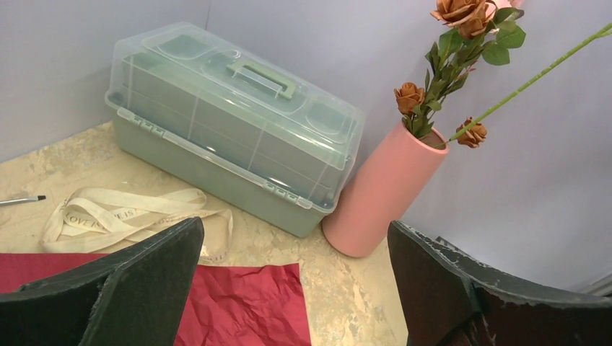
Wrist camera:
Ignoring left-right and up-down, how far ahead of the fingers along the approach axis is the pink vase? The fingertips would draw even with the pink vase after a forward move of 9 inches.
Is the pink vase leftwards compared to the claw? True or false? False.
